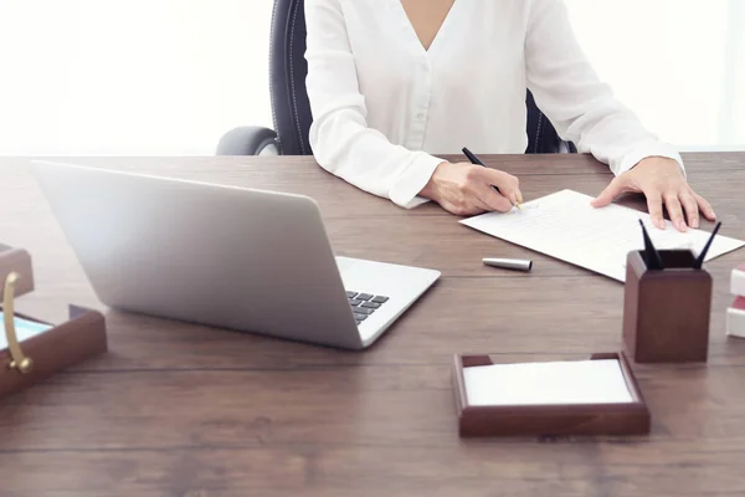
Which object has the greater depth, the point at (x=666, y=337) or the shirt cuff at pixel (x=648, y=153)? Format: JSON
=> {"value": "shirt cuff at pixel (x=648, y=153)"}
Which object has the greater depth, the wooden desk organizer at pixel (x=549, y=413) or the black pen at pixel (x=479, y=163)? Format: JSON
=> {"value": "black pen"}
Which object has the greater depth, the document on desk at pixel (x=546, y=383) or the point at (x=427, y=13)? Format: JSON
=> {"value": "point at (x=427, y=13)"}
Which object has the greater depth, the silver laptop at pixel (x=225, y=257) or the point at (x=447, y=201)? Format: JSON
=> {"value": "point at (x=447, y=201)"}
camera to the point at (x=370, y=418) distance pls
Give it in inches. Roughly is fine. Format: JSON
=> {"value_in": 44}
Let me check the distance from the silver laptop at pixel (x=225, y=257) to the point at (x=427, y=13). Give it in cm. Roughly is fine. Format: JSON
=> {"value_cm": 103}
